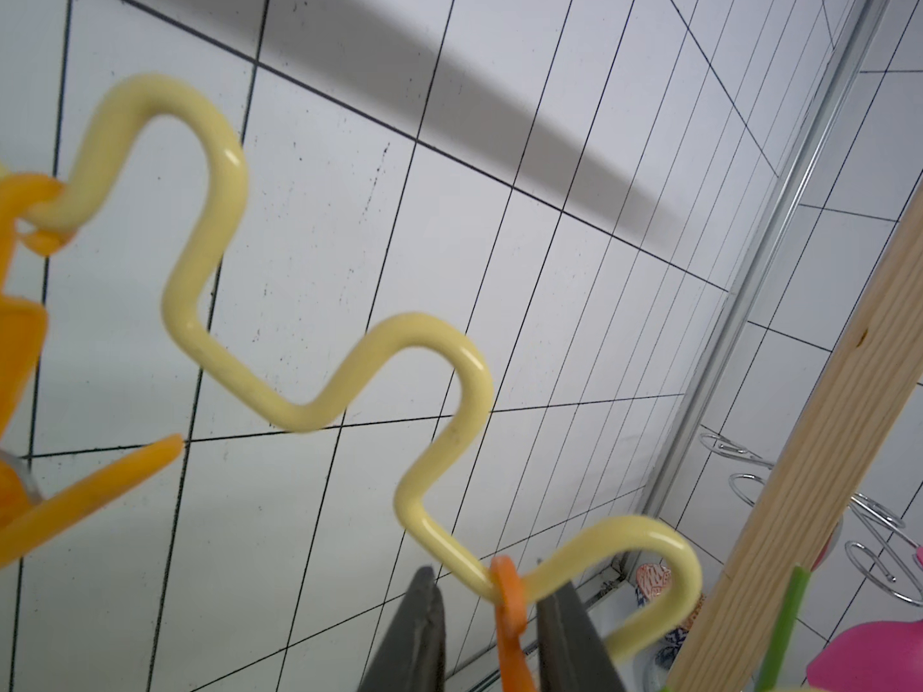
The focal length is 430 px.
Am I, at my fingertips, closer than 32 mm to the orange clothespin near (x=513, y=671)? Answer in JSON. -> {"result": true}
